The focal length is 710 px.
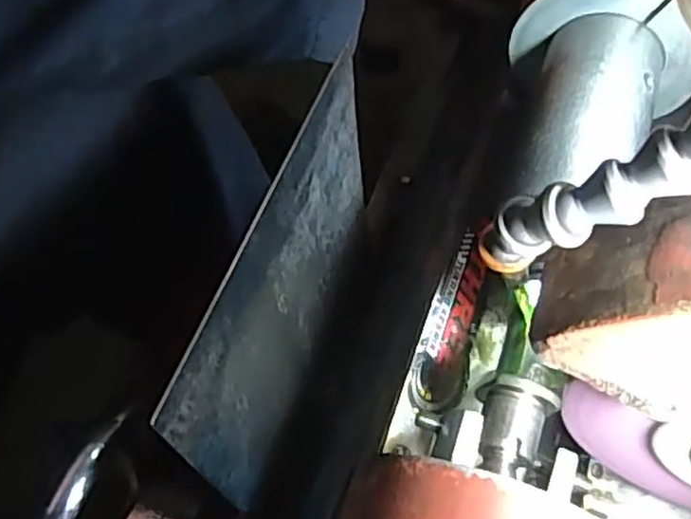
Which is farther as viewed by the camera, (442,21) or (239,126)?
(442,21)

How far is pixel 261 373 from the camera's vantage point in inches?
11.82

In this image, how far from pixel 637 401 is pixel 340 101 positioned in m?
0.170

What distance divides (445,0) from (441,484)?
0.445 m

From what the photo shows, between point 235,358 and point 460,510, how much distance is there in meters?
0.114

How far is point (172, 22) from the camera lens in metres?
0.294

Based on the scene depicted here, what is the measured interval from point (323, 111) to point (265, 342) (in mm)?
97

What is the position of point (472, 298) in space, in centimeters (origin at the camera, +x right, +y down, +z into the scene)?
(5.3, 1.6, 29.1)

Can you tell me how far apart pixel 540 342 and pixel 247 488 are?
184 millimetres

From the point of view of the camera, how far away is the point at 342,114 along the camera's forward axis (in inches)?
12.11

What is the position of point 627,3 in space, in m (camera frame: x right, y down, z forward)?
(0.113, -0.102, 0.280)

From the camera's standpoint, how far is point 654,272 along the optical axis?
0.167 meters

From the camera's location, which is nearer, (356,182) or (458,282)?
(458,282)

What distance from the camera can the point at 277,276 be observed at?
0.284 metres

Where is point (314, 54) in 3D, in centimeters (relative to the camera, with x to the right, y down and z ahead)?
(-1.5, -10.0, 34.4)

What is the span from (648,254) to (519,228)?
31 millimetres

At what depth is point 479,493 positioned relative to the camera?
179mm

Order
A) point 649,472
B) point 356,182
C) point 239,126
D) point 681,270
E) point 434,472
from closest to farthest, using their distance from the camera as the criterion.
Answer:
point 681,270 → point 434,472 → point 649,472 → point 356,182 → point 239,126

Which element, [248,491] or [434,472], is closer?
[434,472]

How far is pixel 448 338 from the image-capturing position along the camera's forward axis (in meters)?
0.282

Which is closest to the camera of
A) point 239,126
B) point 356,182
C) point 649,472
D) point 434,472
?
point 434,472

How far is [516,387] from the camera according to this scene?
0.728ft

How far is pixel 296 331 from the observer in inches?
13.08
